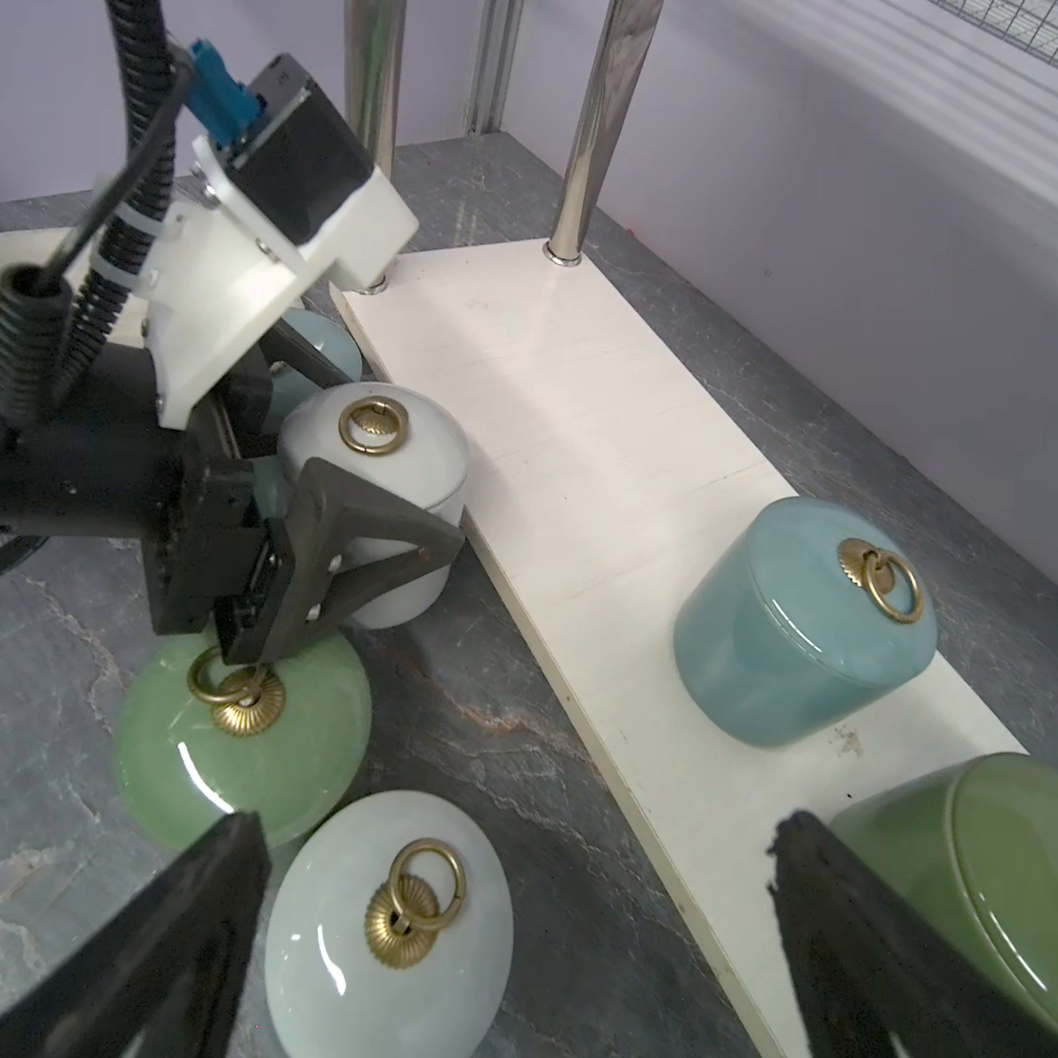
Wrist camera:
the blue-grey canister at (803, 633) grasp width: 97 millimeters
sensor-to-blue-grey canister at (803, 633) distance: 207 millimeters
